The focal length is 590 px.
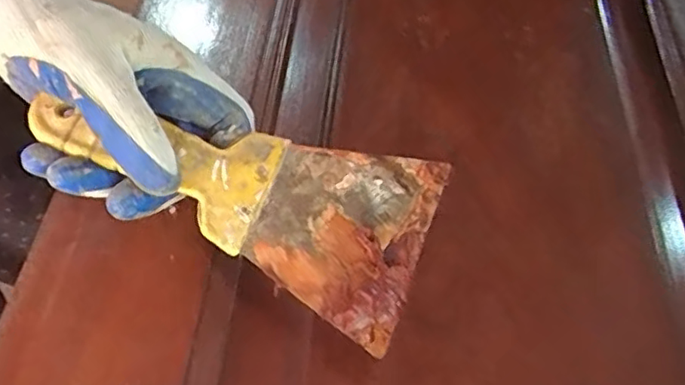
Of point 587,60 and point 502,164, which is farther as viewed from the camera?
point 587,60

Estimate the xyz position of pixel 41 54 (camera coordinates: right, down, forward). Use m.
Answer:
(-0.133, -0.061, 0.261)

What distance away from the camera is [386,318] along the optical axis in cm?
26.6

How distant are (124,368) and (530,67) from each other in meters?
0.328

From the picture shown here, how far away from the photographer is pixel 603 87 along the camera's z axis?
42.3 cm

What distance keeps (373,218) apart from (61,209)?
157 mm

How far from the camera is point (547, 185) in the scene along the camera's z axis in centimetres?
36.9

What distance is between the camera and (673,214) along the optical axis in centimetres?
35.6

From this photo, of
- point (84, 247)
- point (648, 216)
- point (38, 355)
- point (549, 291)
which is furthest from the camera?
point (648, 216)

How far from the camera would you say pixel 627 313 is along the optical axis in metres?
0.321

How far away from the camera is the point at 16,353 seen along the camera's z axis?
0.261m

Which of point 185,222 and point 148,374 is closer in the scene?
point 148,374

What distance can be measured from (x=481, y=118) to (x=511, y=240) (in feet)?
0.297

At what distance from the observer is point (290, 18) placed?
414 millimetres

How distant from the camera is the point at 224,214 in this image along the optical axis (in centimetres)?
28.0

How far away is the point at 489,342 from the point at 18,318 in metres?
0.225

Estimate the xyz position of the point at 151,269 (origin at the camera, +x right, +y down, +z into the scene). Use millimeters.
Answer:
(-94, 38, 292)

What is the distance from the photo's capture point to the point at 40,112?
286mm

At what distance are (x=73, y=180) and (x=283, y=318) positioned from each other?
119 mm

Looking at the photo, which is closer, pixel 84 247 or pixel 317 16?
pixel 84 247

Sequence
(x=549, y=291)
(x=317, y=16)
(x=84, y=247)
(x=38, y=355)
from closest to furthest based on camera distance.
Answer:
(x=38, y=355), (x=84, y=247), (x=549, y=291), (x=317, y=16)

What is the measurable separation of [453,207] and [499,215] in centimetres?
2.9

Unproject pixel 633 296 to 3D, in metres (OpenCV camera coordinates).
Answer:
(0.160, 0.057, 0.325)
